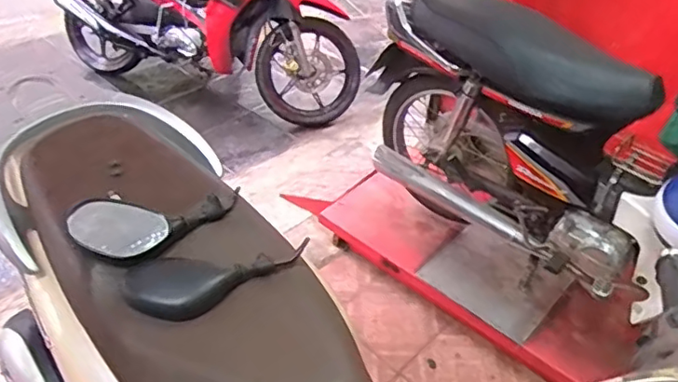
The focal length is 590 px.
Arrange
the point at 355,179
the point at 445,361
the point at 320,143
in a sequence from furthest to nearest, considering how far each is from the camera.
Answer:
the point at 320,143
the point at 355,179
the point at 445,361

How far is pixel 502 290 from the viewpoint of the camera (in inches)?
73.69

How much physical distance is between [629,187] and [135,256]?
127.6 cm

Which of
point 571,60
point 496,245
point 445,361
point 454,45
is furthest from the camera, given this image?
point 496,245

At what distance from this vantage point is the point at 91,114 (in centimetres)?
105.7

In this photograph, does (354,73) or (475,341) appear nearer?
(475,341)

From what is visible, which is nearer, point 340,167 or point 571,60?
point 571,60

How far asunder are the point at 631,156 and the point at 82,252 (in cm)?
137.9

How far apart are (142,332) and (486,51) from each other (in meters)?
1.175

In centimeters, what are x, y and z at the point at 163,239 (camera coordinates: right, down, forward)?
(-25.1, 7.0, 84.9)

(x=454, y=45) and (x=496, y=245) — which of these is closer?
(x=454, y=45)

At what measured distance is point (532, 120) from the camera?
5.406ft

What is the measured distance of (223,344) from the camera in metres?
0.828

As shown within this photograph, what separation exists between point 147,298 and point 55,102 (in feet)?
1.553

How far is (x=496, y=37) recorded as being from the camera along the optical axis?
5.097 feet

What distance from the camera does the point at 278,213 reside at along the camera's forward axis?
2227 mm

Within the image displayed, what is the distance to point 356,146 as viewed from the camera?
2570 mm

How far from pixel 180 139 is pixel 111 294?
356mm

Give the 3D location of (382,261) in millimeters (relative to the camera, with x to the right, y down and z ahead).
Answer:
(149, 242, 2041)

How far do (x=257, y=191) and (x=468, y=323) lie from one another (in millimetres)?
965

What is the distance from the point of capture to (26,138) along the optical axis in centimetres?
100.4

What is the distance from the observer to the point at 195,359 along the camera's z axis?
2.643 ft

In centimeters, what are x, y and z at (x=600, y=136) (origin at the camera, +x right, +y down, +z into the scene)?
(68.8, -14.3, 156.3)
